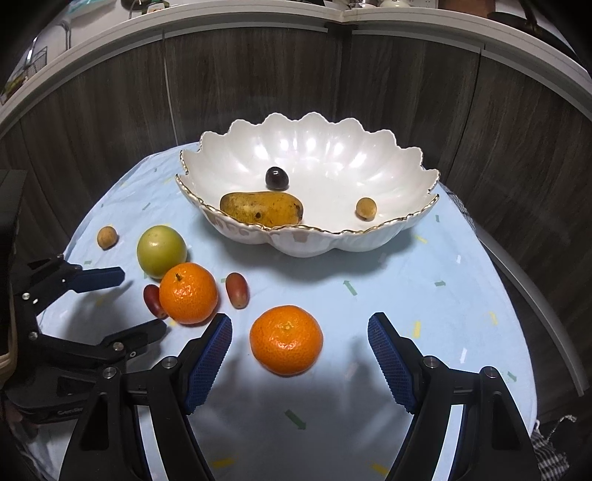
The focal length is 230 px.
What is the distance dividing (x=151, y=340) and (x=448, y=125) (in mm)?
515

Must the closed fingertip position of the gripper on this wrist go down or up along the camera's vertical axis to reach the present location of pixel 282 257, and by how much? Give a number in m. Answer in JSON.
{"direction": "up", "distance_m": 0.034}

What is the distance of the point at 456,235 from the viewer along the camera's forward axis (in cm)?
23.0

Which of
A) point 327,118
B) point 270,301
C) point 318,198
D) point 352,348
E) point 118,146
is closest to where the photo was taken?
point 352,348

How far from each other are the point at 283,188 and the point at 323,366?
200 mm

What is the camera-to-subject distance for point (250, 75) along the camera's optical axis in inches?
15.49

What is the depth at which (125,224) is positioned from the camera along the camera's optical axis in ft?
0.745

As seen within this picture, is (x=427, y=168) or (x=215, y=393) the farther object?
(x=427, y=168)

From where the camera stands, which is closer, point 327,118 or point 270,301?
point 270,301

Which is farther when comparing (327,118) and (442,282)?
(327,118)

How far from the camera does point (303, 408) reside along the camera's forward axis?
11.9 centimetres

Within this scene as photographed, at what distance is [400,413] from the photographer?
113 millimetres

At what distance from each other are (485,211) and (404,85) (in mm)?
298

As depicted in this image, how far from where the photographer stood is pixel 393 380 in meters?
0.078

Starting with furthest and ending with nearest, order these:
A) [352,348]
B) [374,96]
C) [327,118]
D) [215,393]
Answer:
1. [327,118]
2. [374,96]
3. [352,348]
4. [215,393]

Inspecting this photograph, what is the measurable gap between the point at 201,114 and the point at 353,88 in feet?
1.253

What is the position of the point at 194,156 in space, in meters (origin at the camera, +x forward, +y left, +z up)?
(0.221, 0.119, 0.110)

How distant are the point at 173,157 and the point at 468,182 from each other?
0.546m

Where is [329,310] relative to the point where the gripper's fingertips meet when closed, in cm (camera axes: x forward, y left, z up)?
(4.1, -2.2, -0.7)

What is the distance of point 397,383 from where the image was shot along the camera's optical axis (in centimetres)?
7.4

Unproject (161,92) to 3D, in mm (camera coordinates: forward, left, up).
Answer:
(322, 291, 341)

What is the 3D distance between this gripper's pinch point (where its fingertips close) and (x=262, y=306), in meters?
0.051

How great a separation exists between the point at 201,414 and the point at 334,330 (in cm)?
11.2

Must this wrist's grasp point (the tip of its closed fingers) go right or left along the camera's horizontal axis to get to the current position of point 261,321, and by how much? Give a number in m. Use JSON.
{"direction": "left", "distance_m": 0.024}

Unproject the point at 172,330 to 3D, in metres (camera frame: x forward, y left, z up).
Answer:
(0.150, 0.098, -0.059)

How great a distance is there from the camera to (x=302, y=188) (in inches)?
10.69

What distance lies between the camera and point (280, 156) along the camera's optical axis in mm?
317
